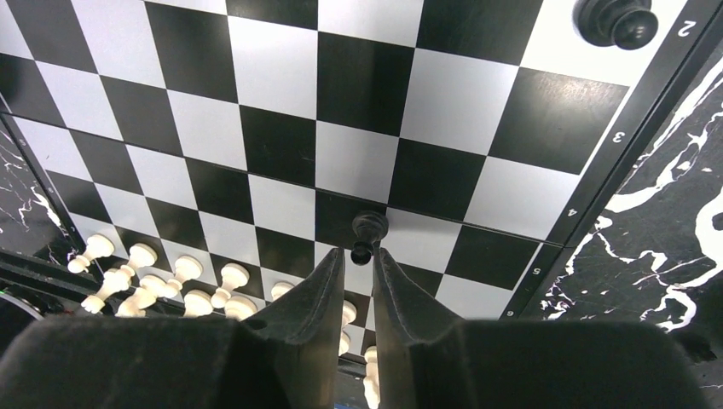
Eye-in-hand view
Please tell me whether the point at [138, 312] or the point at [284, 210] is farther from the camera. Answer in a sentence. I'd go with the point at [138, 312].
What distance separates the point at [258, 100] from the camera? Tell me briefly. About 5.4 inches from the camera.
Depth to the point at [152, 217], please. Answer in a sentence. It's 8.0 inches away.
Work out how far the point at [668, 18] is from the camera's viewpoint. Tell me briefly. Looks like 3.7 inches.
